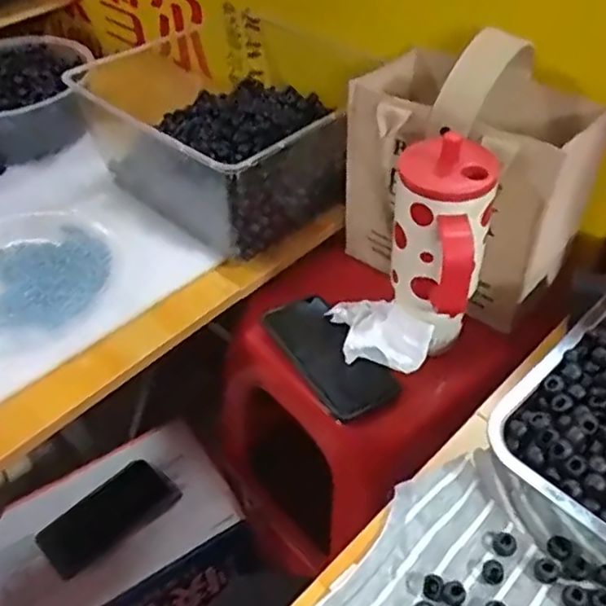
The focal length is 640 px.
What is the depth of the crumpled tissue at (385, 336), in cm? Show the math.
Opposite edges: (324, 314), (433, 332)
Real size ~ 11.3 cm
Apparent size = sqrt((433 - 324)**2 + (332 - 314)**2) = 110 px
Distance from the camera = focal length * real size / apparent size = 640 * 11.3 / 110 = 65.7 cm
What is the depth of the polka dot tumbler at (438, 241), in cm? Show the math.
Opposite edges: (472, 142), (429, 354)
Real size ~ 19.7 cm
Apparent size = sqrt((472 - 429)**2 + (354 - 142)**2) = 216 px
Distance from the camera = focal length * real size / apparent size = 640 * 19.7 / 216 = 58.4 cm
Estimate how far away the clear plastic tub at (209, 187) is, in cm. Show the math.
Opposite edges: (75, 71), (326, 211)
Real size ~ 34.8 cm
Apparent size = sqrt((326 - 75)**2 + (211 - 71)**2) = 287 px
Distance from the camera = focal length * real size / apparent size = 640 * 34.8 / 287 = 77.6 cm
